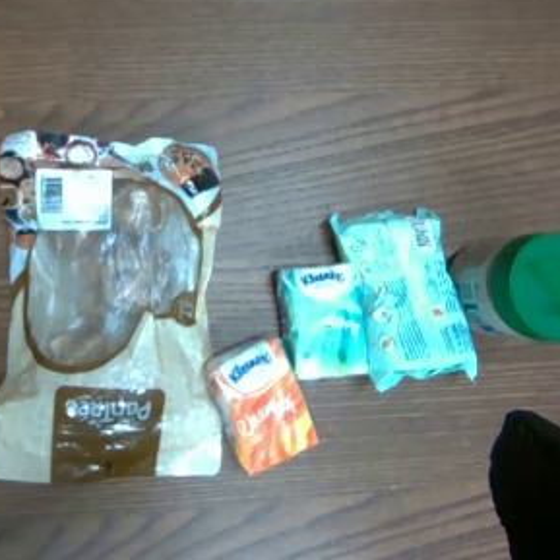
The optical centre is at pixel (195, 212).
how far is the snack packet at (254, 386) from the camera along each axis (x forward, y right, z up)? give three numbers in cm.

(40.1, 3.8, -11.1)

